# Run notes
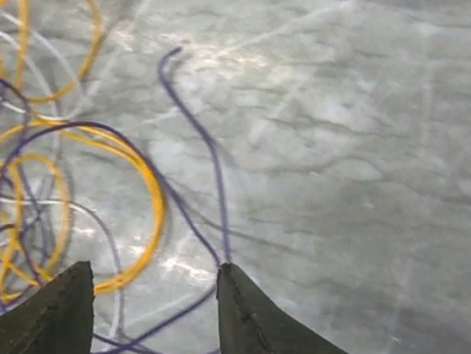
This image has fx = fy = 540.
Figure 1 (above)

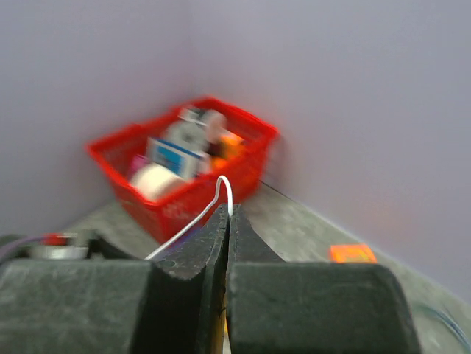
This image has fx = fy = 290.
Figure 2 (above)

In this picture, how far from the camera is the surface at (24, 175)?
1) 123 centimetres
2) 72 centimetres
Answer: 2
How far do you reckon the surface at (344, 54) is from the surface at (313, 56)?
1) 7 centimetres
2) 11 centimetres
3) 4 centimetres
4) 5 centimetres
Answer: 1
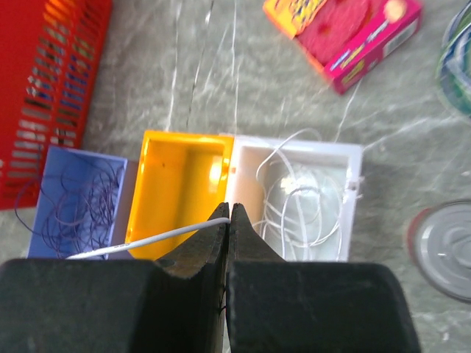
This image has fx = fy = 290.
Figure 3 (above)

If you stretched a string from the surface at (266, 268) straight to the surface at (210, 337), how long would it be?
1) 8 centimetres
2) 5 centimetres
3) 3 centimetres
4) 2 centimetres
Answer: 2
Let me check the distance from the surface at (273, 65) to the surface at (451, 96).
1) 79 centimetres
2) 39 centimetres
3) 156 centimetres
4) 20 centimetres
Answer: 4
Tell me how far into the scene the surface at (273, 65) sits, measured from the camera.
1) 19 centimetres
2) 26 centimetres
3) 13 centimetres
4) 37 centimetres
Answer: 4
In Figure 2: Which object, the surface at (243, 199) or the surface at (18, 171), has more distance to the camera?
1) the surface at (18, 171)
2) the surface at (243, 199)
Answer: 2
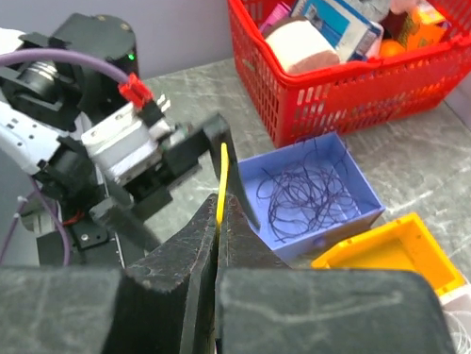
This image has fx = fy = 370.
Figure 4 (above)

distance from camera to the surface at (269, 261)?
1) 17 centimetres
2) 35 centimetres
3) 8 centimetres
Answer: 3
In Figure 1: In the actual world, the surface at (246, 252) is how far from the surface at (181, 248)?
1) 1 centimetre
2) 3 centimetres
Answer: 2
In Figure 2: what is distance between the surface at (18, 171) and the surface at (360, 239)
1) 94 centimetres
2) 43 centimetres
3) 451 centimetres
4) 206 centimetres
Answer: 1
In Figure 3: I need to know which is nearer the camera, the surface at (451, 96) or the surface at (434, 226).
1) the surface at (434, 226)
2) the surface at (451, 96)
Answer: 1
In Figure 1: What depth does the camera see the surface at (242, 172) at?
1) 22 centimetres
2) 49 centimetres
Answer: 1
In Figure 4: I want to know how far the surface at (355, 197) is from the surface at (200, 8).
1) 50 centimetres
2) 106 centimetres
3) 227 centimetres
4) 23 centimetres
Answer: 1
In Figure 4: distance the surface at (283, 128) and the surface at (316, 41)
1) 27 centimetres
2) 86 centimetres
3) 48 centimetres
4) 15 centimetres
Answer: 4
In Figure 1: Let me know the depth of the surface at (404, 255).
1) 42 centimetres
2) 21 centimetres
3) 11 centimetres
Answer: 2
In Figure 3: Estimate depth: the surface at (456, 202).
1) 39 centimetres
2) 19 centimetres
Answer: 2
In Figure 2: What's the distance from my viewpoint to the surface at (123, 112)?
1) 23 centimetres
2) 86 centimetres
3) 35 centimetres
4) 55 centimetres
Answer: 2
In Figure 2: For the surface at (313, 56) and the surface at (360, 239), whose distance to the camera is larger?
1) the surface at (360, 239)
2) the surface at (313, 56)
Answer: 1
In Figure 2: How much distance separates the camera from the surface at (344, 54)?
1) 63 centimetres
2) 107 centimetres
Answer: 1
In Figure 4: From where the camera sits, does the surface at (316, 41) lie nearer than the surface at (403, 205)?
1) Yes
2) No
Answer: 1
